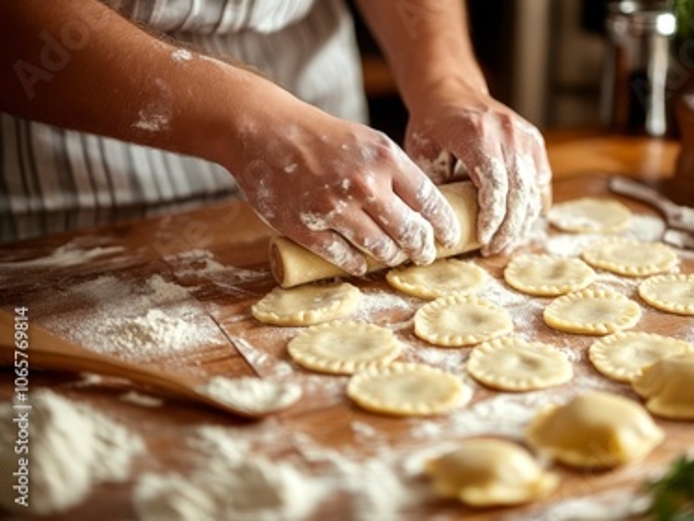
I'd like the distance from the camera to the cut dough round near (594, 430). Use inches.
The depth is 36.0 inches.
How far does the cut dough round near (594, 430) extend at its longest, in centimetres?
Somewhere around 7.6 centimetres.
